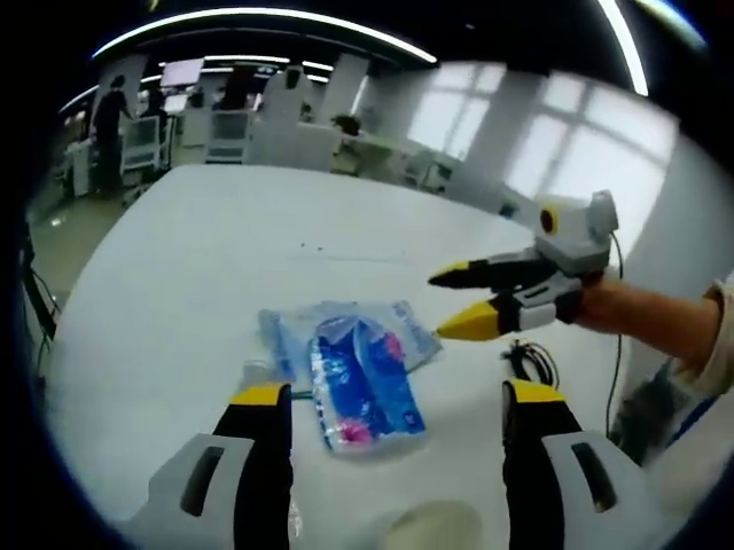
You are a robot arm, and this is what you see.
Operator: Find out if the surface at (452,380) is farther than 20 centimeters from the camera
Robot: Yes
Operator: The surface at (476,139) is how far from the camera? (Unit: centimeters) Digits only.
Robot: 269.3
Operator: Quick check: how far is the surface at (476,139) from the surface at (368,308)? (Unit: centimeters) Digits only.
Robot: 325.8
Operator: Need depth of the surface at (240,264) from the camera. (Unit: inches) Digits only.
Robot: 13.3
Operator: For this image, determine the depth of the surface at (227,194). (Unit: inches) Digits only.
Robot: 19.9
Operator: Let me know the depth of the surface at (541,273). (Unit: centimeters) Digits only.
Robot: 21.2
